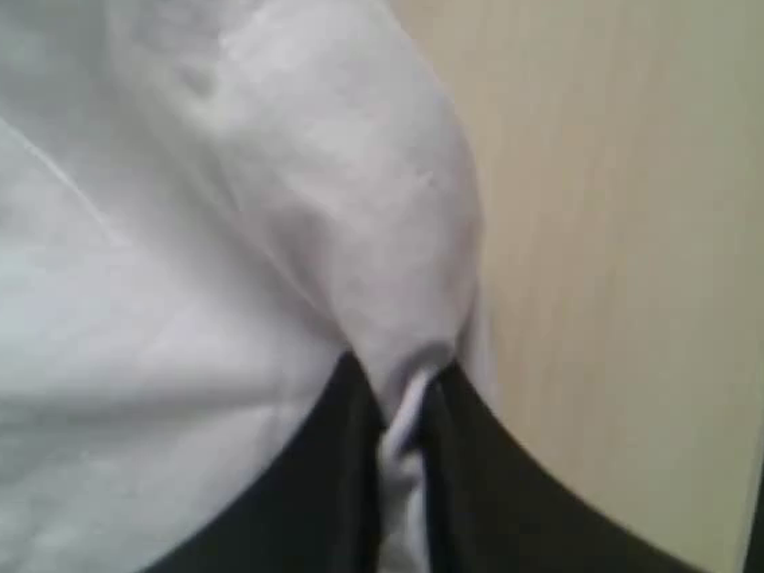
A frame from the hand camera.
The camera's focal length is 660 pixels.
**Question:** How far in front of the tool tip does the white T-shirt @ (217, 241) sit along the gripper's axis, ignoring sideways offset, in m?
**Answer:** 0.019 m or so.

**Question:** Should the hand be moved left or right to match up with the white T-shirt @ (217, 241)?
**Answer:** left

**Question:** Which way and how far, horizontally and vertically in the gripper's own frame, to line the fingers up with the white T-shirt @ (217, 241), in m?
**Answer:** Shift 0.035 m left and 0.023 m up.

